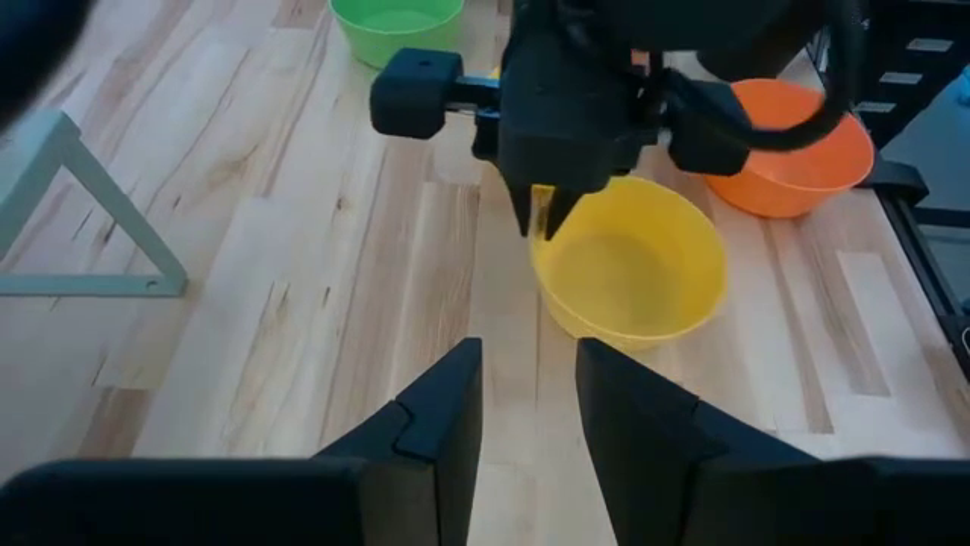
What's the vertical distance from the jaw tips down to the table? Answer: 181 millimetres
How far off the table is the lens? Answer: 283 millimetres
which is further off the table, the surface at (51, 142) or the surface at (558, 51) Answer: the surface at (558, 51)
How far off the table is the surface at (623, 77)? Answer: 166 millimetres
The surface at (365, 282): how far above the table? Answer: 0 millimetres
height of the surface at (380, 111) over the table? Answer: 120 millimetres
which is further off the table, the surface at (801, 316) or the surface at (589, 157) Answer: the surface at (589, 157)
